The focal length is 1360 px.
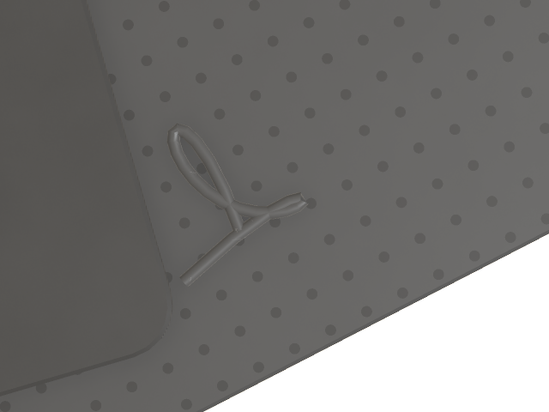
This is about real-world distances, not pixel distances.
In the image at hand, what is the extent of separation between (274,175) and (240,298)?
62 millimetres

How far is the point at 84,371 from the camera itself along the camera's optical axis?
0.652 m

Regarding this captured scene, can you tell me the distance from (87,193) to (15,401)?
107mm

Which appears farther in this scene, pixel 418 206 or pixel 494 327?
pixel 494 327

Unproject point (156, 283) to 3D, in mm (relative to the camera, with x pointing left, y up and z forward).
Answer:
(57, -37, 651)

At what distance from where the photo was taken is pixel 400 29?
2.172 feet

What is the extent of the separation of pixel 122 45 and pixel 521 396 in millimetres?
936

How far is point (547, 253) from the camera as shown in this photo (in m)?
1.487

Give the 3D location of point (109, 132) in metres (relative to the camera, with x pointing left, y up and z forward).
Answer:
(0.079, 0.035, 0.651)

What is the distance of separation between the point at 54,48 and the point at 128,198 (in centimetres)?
8.0

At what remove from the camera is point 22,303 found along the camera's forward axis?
651 millimetres

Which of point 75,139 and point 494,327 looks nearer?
point 75,139

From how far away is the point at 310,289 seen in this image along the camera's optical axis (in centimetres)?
66.1

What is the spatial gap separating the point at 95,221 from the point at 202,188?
5.4cm

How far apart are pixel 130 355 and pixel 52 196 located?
0.279ft

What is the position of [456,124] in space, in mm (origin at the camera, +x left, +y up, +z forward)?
(-89, 39, 661)

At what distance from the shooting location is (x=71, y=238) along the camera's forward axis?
651 millimetres

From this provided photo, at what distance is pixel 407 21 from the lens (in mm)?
662

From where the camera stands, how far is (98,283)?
2.135 ft

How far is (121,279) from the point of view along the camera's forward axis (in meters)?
0.651
